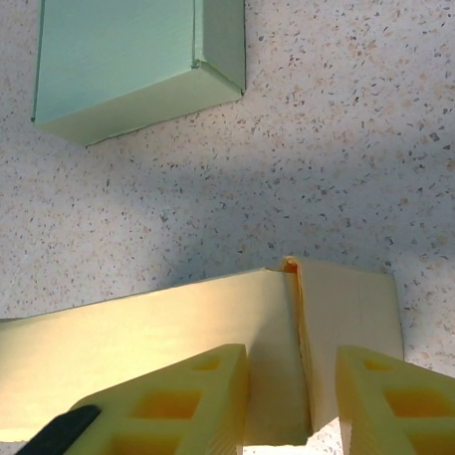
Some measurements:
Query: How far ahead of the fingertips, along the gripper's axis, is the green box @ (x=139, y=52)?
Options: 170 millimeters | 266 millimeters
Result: 170 millimeters
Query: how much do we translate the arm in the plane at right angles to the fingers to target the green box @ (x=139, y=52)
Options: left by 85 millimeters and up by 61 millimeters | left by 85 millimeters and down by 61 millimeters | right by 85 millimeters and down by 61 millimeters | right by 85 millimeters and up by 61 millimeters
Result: left by 85 millimeters and up by 61 millimeters
